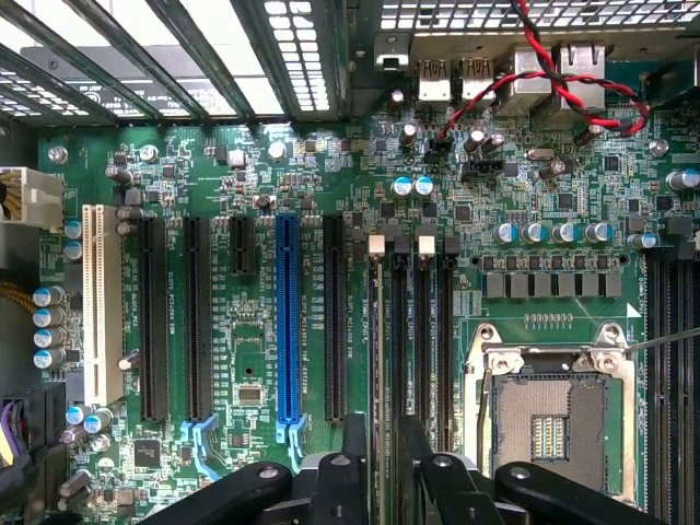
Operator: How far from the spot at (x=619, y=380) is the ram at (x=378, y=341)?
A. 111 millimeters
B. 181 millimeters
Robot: A
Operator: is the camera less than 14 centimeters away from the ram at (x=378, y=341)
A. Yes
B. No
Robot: B
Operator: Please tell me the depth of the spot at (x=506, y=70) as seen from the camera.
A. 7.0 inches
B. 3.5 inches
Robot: A
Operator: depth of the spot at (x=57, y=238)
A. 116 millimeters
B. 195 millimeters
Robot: B
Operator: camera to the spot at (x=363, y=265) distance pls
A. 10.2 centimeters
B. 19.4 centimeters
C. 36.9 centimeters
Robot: B
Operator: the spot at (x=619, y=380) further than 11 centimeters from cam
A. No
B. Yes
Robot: B
